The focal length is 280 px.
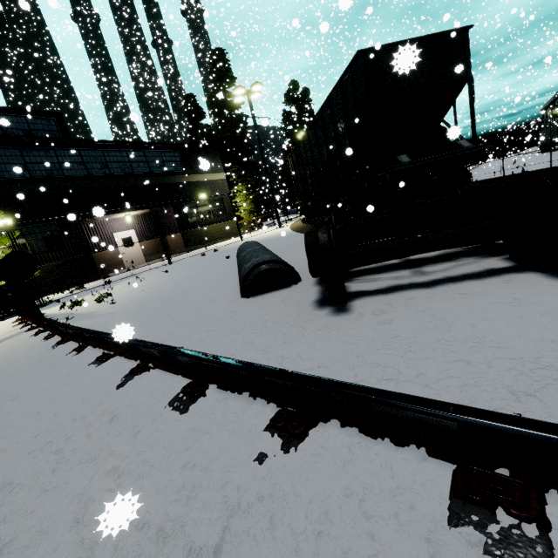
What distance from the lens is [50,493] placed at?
1454mm

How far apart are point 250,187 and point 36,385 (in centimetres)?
2714

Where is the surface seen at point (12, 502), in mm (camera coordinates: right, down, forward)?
(-1355, 1137, 1419)

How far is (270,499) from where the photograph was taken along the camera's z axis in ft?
3.61

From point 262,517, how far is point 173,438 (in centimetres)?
76

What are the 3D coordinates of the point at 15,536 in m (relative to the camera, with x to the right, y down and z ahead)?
(-1.17, 1.14, 1.24)

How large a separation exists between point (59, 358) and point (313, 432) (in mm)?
3573

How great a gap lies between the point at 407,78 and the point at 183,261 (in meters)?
11.8

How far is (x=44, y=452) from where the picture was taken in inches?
68.6

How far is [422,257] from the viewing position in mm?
4281

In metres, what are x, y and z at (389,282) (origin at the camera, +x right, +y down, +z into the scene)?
(1.41, 0.04, 3.56)

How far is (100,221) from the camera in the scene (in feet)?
59.3

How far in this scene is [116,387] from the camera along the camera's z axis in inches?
93.5

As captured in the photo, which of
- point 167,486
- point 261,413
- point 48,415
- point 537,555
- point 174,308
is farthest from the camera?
point 174,308

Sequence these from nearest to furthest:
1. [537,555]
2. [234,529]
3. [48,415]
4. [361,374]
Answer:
[537,555], [234,529], [361,374], [48,415]

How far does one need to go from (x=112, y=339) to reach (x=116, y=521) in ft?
7.90

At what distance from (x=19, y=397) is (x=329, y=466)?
10.3 feet

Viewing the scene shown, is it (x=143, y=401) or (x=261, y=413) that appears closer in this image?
(x=261, y=413)

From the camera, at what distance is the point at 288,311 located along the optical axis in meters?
3.45

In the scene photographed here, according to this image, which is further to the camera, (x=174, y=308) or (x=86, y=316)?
(x=86, y=316)

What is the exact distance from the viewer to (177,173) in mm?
20469

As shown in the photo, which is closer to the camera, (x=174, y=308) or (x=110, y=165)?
(x=174, y=308)

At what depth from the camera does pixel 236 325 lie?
3338 millimetres
